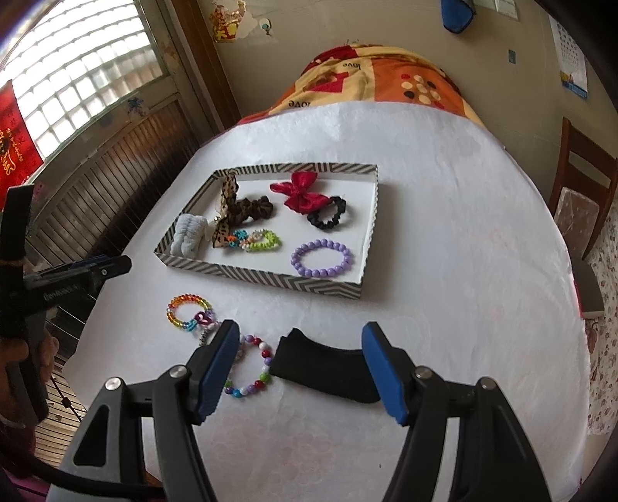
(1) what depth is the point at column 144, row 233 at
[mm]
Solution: 444 mm
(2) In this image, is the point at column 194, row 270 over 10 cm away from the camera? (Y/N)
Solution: Y
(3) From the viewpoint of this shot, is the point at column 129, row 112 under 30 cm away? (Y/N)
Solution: N
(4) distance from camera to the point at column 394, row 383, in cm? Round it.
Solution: 7 cm
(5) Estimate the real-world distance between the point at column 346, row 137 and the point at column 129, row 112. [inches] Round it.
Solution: 23 in
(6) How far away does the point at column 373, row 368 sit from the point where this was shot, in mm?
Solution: 94 mm
